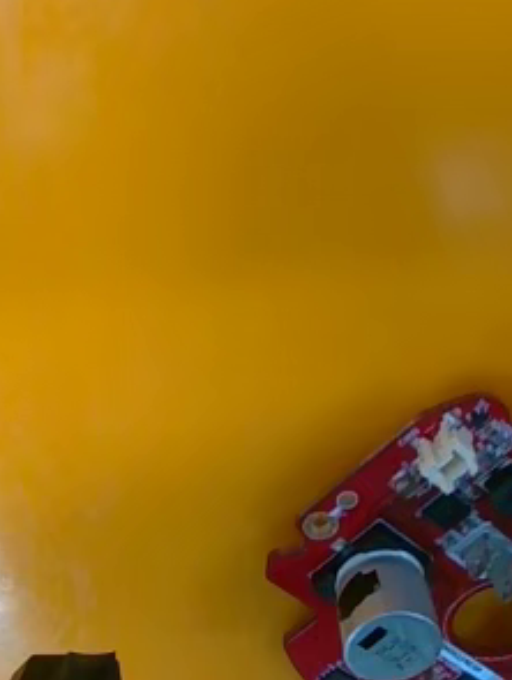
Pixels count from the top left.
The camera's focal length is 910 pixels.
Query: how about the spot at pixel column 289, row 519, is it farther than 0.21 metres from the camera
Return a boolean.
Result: false
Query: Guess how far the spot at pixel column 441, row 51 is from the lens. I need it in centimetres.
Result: 13.0
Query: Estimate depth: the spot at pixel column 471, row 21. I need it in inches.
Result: 5.1
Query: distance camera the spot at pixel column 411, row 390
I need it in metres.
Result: 0.154
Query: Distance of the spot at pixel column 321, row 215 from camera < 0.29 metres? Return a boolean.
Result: true
